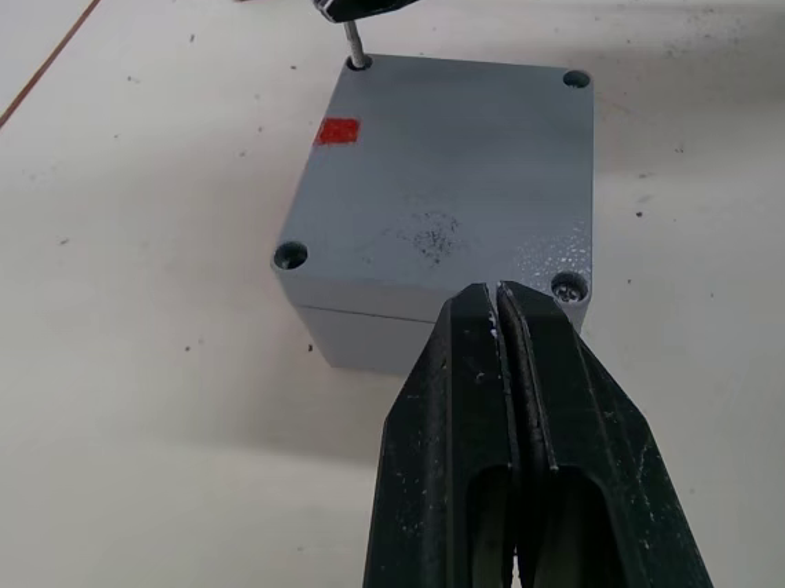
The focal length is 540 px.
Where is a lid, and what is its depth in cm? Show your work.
Location: (448, 187)
Edge pixels: (301, 181), (590, 201)
Size in pixels = √((590 - 301)² + (201 - 181)²) = 290 px
Physical size ≈ 6.8 cm
Depth = focal length × physical size / size in pixels = 540 × 6.8 / 290 = 12.7 cm
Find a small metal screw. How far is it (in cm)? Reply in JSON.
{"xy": [357, 47], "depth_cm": 15.1}
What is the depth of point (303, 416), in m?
0.162
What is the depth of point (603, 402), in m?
0.065
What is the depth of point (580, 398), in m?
0.064
